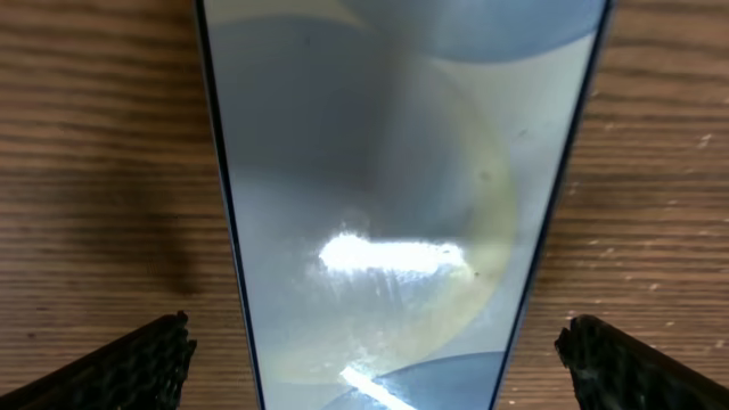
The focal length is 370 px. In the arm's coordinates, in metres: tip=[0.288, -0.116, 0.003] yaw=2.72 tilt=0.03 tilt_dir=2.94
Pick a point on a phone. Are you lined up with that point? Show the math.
Phone: pixel (395, 104)
Going straight down, the gripper lands at: (361, 310)
Gap right in the image ≈ 0.007 m
Gap up in the image ≈ 0.057 m
Image right, in the arm's axes = (cos(yaw), sin(yaw)) = (cos(2.72), sin(2.72)) = (-0.912, 0.409)
Image up, in the arm's axes = (-sin(yaw), cos(yaw)) = (-0.409, -0.912)
Move = gap right × image right + gap up × image up = 0.007 × (-0.912, 0.409) + 0.057 × (-0.409, -0.912) = (-0.030, -0.049) m
Goal = tip + move = (0.288, -0.116) + (-0.030, -0.049) = (0.258, -0.165) m
Distance to move = √((-0.030)² + (-0.049)²) = 0.057 m
Lined up (within 0.02 m)? 0.057 ≥ 0.02, so no
